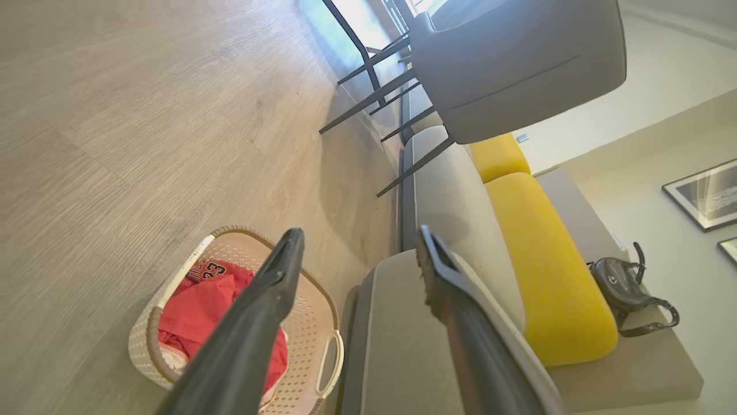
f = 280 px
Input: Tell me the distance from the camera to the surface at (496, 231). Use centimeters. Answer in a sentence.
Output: It's roughly 138.8 centimetres from the lens.
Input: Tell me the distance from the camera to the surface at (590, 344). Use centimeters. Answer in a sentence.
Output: It's roughly 123.0 centimetres from the lens.
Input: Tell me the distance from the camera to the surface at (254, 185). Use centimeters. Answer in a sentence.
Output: It's roughly 71.5 centimetres from the lens.
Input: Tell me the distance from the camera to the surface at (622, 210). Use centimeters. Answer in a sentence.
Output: It's roughly 218.6 centimetres from the lens.
